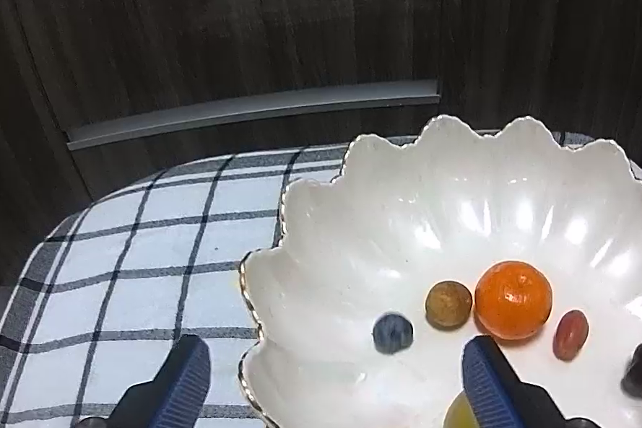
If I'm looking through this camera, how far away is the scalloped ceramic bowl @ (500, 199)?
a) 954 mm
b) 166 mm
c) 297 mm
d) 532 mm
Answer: c) 297 mm
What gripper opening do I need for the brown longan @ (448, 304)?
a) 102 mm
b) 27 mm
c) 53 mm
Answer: b) 27 mm
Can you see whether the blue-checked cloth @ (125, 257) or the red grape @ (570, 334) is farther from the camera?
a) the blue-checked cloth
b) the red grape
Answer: a) the blue-checked cloth
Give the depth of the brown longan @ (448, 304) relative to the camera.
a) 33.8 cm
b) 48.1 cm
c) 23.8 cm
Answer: c) 23.8 cm
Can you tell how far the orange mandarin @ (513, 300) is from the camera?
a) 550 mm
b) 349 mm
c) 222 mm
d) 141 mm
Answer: c) 222 mm
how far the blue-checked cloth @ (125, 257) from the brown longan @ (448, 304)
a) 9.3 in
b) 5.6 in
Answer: a) 9.3 in
